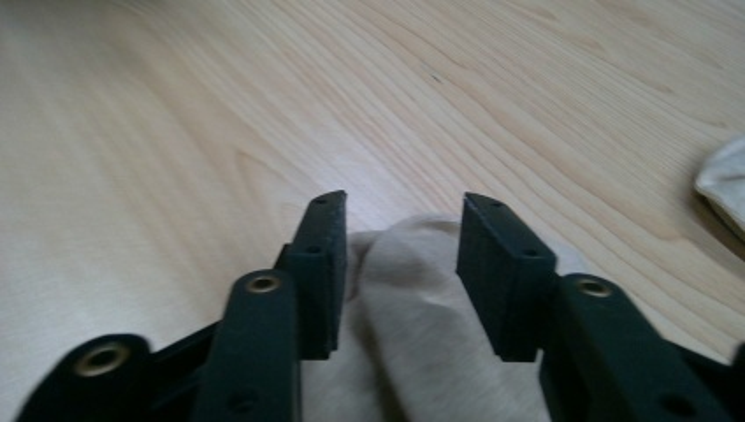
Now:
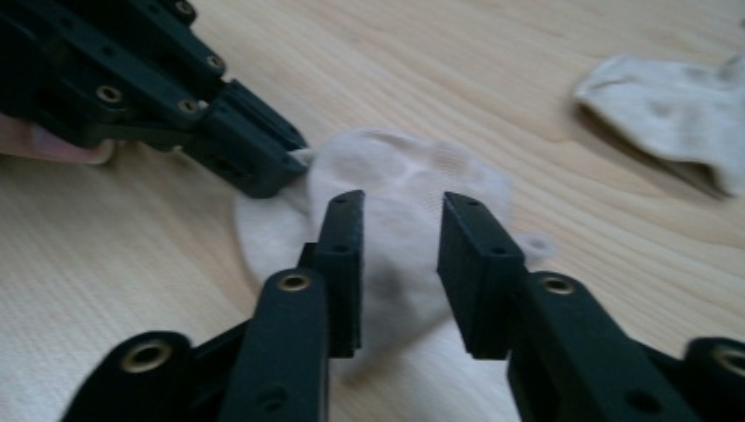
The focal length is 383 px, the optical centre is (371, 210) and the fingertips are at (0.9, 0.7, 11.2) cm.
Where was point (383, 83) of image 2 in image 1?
[466, 141]
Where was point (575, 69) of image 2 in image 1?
[689, 139]
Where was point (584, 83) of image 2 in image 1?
[708, 170]
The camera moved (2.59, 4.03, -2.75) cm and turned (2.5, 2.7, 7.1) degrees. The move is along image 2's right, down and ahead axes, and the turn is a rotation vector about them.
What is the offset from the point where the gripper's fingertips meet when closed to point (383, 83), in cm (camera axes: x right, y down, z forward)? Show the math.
Match in image 1: (466, 141)
Lens distortion: small
With the camera's turn undone = (466, 141) rotated by (-2.5, -2.7, -7.1) degrees = (438, 149)
Parallax in y = 149 − 83 = 66 px
Pixels from centre = 149 − 210 = -61 px
Depth = (focal length × move down − pixels from centre × move ahead) / parallax = (383 × 4.03 − (-61) × (-2.75)) / 66 = (1543.49 − 167.75) / 66 = 1375.74 / 66 = 20.8 cm
Right of the camera = (x − centre x) × depth / focal length = (383 − 371) × 20.8 / 383 = 0.7 cm
Down from the camera = (y − centre y) × depth / focal length = (83 − 210) × 20.8 / 383 = -6.9 cm
Offset = (right, down, depth) − fingertips = (0.7, -6.9, 20.8) − (0.9, 0.7, 11.2) = (-0.2, -7.6, 9.6) cm
Between the fingers? no
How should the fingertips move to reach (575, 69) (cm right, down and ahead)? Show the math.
Match in image 1: (689, 139)
Lens distortion: small
With the camera's turn undone = (689, 139) rotated by (-2.5, -2.7, -7.1) degrees = (647, 123)
Parallax in x = 647 − 575 = 72 px
Pixels from centre = 647 − 371 = 276 px
Depth = (focal length × move right − pixels from centre × move ahead) / parallax = (383 × 2.59 − 276 × (-2.75)) / 72 = (991.97 − (-759)) / 72 = 1750.97 / 72 = 24.3 cm
Right of the camera = (x − centre x) × depth / focal length = (575 − 371) × 24.3 / 383 = 12.9 cm
Down from the camera = (y − centre y) × depth / focal length = (69 − 210) × 24.3 / 383 = -8.9 cm
Offset = (right, down, depth) − fingertips = (12.9, -8.9, 24.3) − (0.9, 0.7, 11.2) = (12.0, -9.6, 13.1) cm
Between the fingers? no
